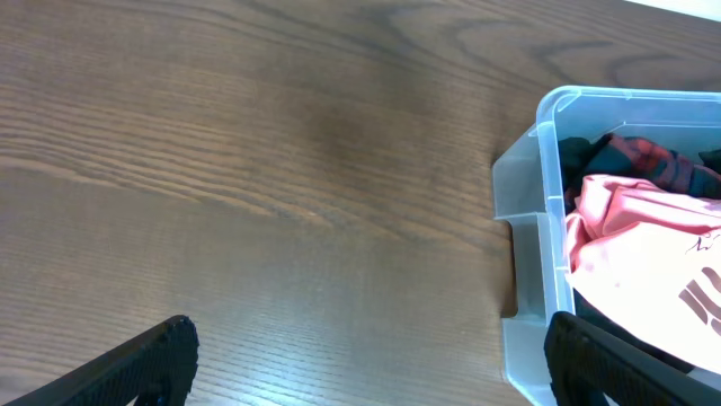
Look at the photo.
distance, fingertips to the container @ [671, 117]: 351 mm
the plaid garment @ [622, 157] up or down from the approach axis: down
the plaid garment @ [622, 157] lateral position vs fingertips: 228 mm right
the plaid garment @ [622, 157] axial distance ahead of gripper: 234 mm
